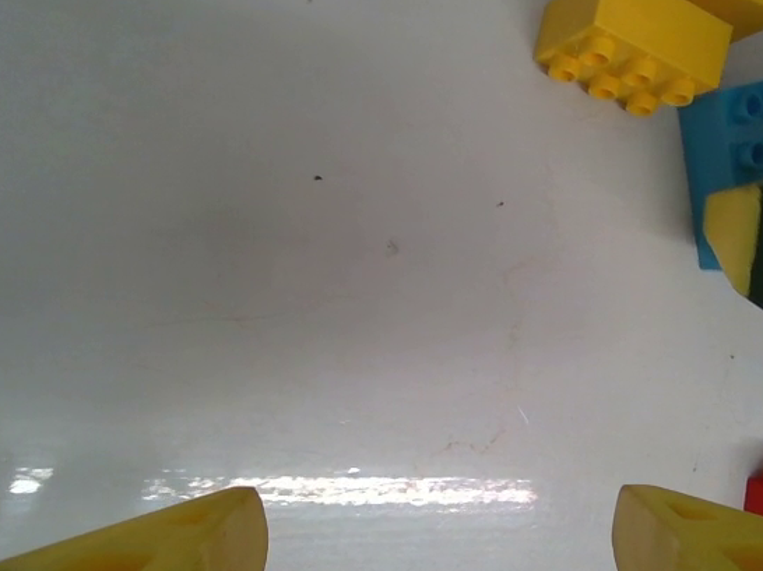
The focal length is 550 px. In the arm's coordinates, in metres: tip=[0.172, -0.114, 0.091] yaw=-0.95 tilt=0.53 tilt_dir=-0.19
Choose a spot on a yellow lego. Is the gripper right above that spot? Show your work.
Yellow lego: at (619, 35)
Where the gripper would land: (336, 406)
Offset right in the image: about 0.075 m
Offset up in the image: about 0.105 m
Image right, in the arm's axes = (cos(yaw), sin(yaw)) = (cos(-0.95), sin(-0.95)) = (0.582, -0.813)
Image up, in the arm's axes = (-sin(yaw), cos(yaw)) = (0.813, 0.582)
Move = offset right * image right + offset up * image up = 0.075 * (0.582, -0.813) + 0.105 * (0.813, 0.582) = (0.129, 0.000) m
Target = tip + move = (0.172, -0.114) + (0.129, 0.000) = (0.301, -0.114) m
Length of the move = sqrt(0.129^2 + 0.000^2) = 0.129 m
Lined up (within 0.02 m)? 0.129 >= 0.02, so no
